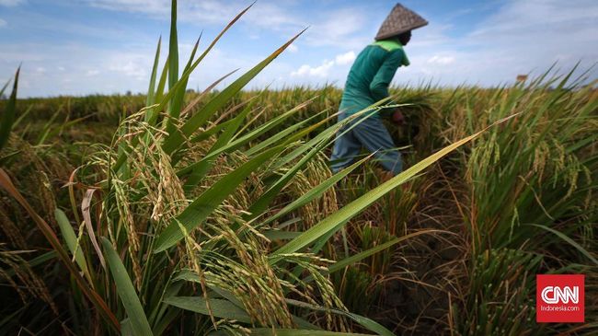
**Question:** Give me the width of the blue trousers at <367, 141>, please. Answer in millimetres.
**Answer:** Around 378 millimetres.

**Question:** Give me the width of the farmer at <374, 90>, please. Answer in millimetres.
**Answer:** Around 465 millimetres.

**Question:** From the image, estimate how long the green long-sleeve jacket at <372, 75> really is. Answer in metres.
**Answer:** Around 0.663 metres.

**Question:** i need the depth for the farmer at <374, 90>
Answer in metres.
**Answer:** Around 2.846 metres.

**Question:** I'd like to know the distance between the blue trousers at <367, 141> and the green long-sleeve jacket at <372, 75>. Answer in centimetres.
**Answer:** Around 53.3 centimetres.

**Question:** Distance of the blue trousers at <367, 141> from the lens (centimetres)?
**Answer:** Around 285.3 centimetres.

